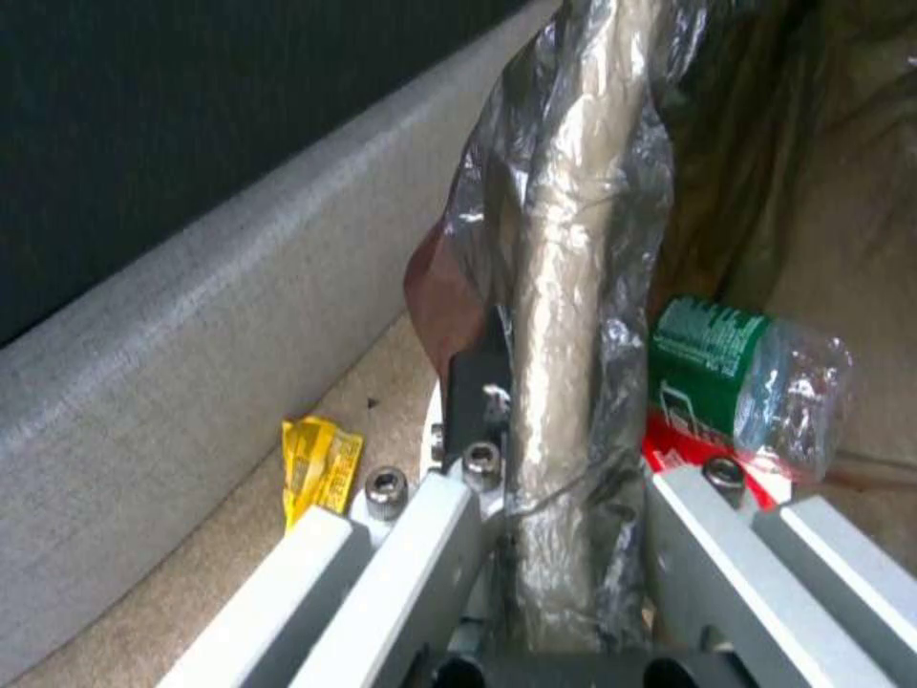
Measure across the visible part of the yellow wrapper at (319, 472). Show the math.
Actual span: about 6.1 cm
Opposite edges: (284, 473), (358, 472)
Span in pixels = sqrt((358 - 284)^2 + (473 - 472)^2) = 74 px
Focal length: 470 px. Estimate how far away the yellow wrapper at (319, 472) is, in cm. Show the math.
Distance from the camera = focal length * actual span / span in pixels = 470 * 6.1 / 74 = 38.7 cm
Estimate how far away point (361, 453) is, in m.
0.409
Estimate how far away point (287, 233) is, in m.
0.289
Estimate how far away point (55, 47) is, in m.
0.186
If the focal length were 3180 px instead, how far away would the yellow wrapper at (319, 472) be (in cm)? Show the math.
Distance from the camera = focal length * actual span / span in pixels = 3180 * 6.1 / 74 = 262.1 cm
